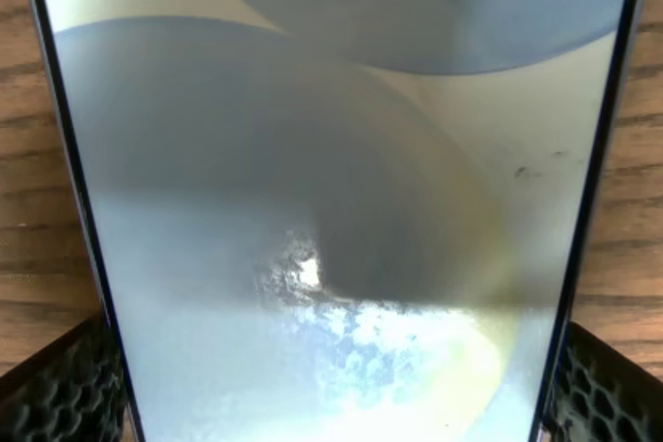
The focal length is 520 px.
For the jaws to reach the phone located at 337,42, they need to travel 0 cm to the left, 6 cm up and 0 cm forward.
